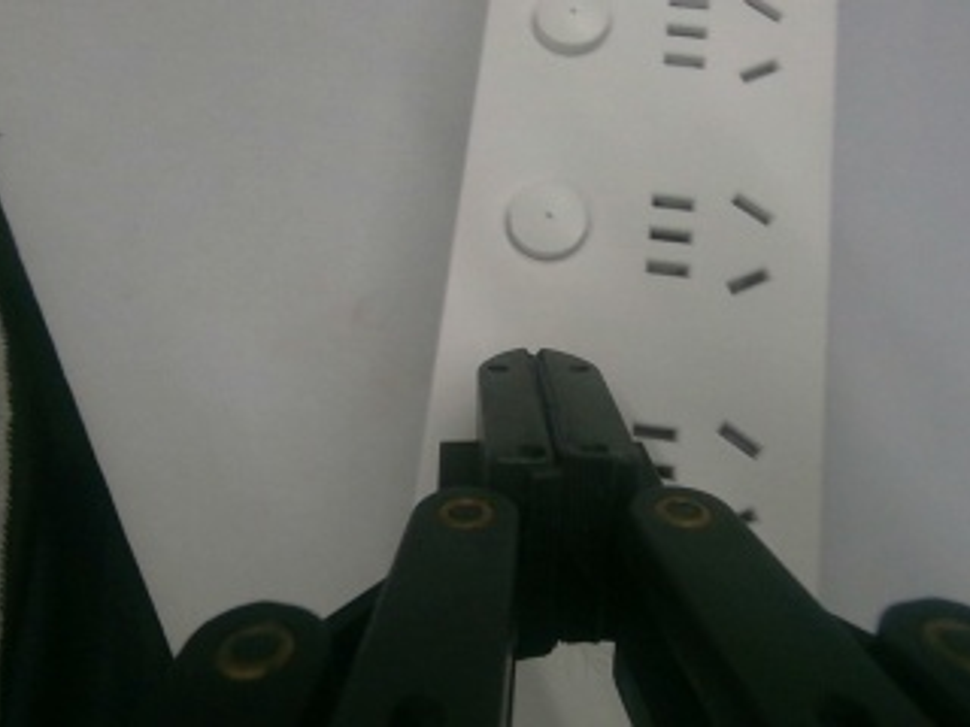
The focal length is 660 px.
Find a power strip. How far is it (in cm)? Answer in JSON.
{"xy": [641, 246], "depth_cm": 11.8}
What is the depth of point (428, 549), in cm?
6.3
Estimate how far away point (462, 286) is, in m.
0.118
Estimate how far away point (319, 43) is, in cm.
16.5
